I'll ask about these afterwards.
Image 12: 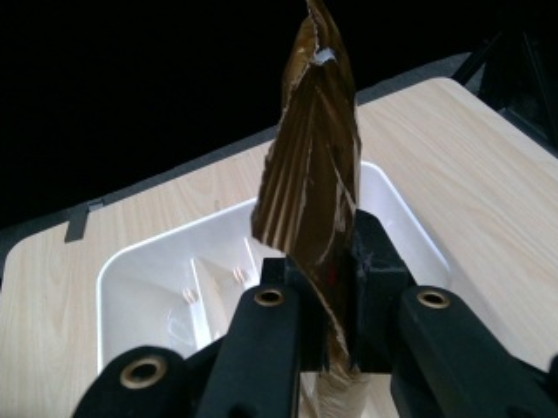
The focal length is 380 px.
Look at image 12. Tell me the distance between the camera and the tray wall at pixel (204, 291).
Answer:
33.8 centimetres.
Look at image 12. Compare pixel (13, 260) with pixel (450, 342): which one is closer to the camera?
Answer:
Pixel (450, 342).
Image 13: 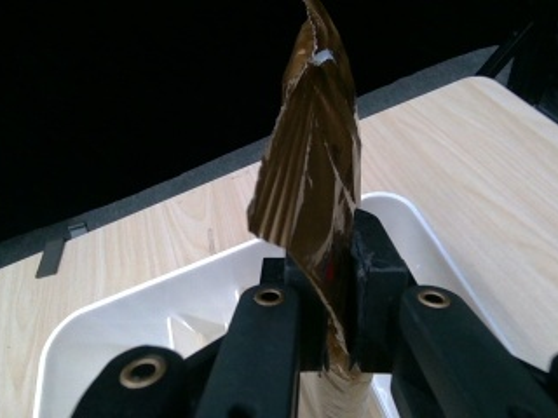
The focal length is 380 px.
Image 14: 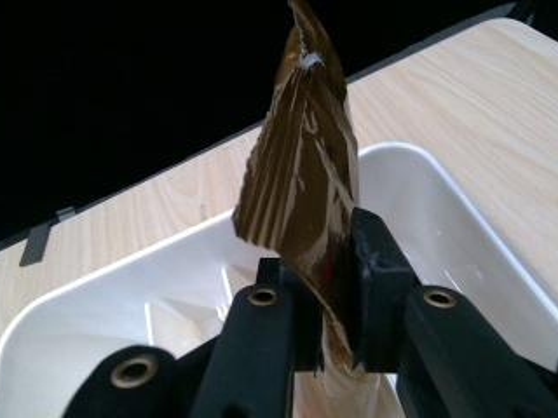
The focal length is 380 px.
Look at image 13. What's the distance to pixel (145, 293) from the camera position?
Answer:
23.8 centimetres.
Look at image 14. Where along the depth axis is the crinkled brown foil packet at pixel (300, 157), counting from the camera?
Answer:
7.4 centimetres.
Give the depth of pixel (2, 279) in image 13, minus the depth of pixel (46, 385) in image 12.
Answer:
5.4 centimetres.
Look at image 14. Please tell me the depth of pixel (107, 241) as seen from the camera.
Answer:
34.9 centimetres.
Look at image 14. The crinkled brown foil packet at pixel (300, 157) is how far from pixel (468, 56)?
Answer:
35.0 centimetres.
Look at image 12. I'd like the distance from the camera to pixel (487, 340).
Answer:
6.0 centimetres.
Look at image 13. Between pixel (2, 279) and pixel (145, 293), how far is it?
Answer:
26.2 centimetres.
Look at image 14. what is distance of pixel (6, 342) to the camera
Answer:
19.1 centimetres.
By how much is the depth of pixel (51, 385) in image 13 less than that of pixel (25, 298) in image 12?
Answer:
19.7 centimetres.
